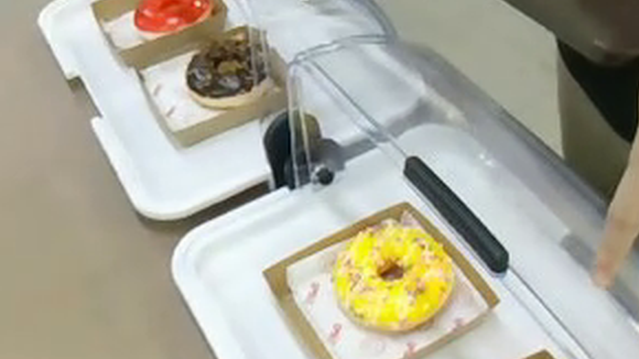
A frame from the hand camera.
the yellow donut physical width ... 94 mm
